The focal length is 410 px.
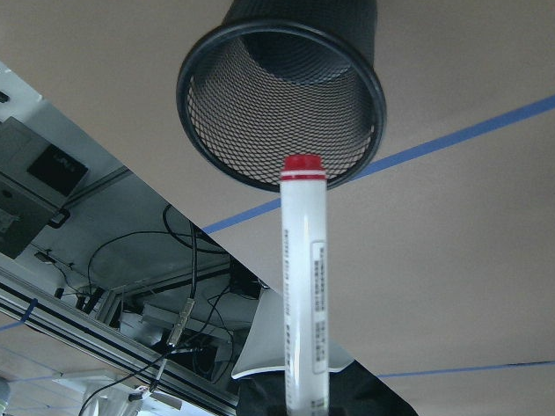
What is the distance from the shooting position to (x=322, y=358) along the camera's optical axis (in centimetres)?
12.4

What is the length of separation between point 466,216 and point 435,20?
0.606 feet

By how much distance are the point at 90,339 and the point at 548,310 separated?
0.794 m

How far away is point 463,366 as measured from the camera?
24.96 inches

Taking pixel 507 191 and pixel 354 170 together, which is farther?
pixel 507 191

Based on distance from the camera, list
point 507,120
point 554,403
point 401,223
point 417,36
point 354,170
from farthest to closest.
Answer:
point 554,403, point 401,223, point 507,120, point 417,36, point 354,170

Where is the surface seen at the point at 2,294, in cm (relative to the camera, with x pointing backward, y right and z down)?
(-67.8, -46.0, 14.4)

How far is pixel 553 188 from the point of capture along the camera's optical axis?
0.313 meters

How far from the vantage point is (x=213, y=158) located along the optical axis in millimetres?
204

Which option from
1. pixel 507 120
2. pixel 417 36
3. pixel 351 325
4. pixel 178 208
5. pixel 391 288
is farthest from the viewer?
pixel 351 325

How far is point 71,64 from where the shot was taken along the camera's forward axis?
0.971 feet

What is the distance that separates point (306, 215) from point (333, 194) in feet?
0.801

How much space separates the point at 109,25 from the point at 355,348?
0.556 metres

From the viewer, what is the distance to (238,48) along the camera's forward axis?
0.747 ft

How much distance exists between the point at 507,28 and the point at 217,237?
12.51 inches

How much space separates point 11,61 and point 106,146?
3.61 inches

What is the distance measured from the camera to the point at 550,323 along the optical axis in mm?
483

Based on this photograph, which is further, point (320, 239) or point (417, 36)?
point (417, 36)

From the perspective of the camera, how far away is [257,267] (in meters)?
0.484

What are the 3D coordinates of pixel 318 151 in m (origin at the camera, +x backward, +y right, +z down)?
(-0.223, 0.023, -0.031)

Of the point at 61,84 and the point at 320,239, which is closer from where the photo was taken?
the point at 320,239

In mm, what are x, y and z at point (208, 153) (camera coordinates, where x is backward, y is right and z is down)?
(-202, -34, -27)

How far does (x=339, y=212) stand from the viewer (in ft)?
1.237
